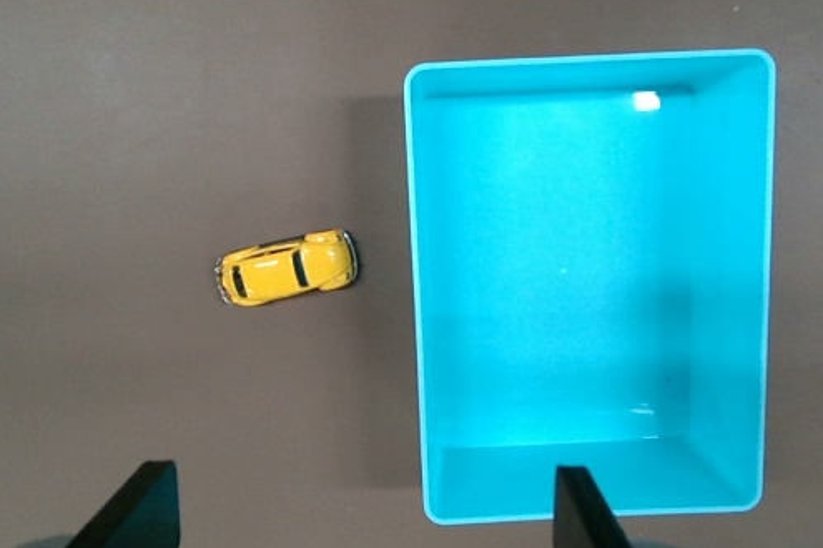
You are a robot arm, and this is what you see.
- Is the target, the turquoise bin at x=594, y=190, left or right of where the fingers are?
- Pretty sure it's right.
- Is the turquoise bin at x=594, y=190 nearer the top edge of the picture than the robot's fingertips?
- Yes.
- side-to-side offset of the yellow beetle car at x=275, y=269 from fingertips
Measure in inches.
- 3.7 in left.
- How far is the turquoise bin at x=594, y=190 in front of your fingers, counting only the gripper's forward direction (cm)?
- Approximately 36.3 cm.
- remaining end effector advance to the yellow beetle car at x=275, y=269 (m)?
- About 0.336 m along the axis.
